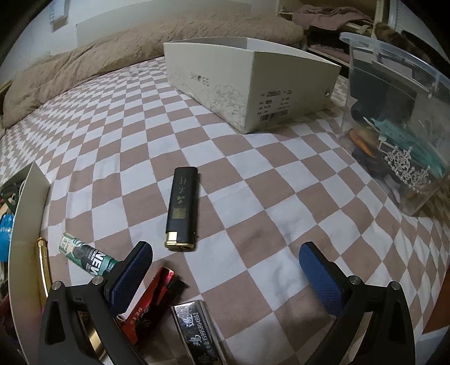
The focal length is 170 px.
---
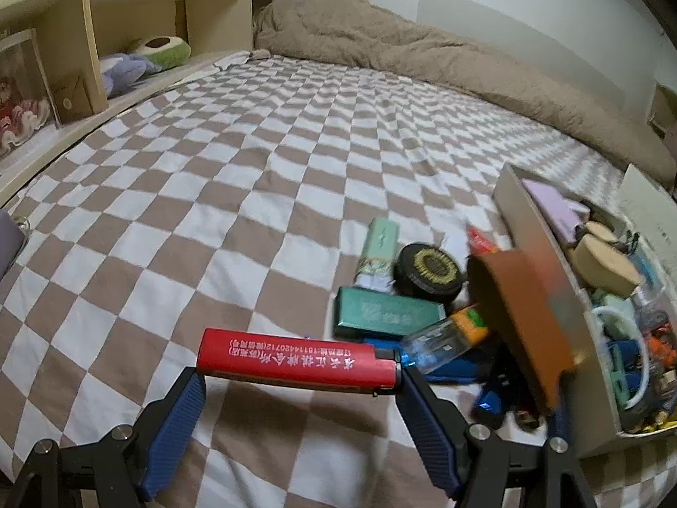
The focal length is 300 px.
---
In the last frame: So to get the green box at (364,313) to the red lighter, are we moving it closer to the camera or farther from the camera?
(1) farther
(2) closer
(2) closer
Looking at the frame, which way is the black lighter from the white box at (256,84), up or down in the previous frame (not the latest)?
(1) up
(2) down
(2) down
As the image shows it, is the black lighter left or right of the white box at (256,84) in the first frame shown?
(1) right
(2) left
(2) left
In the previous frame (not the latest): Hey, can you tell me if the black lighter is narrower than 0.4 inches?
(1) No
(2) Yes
(1) No
